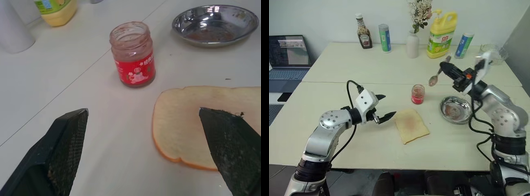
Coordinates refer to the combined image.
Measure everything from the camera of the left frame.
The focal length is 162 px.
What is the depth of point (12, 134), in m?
0.23
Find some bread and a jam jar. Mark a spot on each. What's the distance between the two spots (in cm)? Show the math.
Bread: pixel (183, 126), depth ≈ 17.7 cm
Jam jar: pixel (133, 55), depth ≈ 20.2 cm
Gap in the image plane ≈ 10.1 cm
Depth gap = 20.2 - 17.7 = 2.5 cm
Distance = sqrt(gap in the image plane^2 + depth gap^2) = sqrt(10.1^2 + 2.5^2) = 10.4 cm
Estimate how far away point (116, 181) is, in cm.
16.4
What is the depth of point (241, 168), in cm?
6.5
